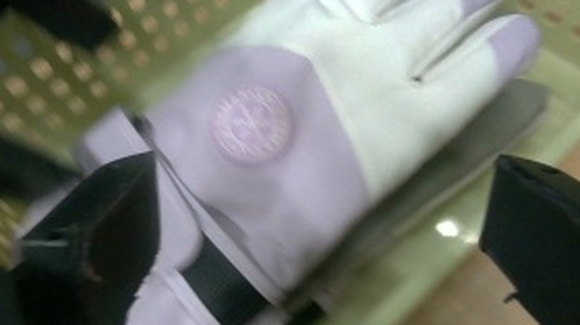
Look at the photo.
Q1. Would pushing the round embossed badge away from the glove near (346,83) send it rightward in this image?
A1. no

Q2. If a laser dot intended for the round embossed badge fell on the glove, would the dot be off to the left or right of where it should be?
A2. right

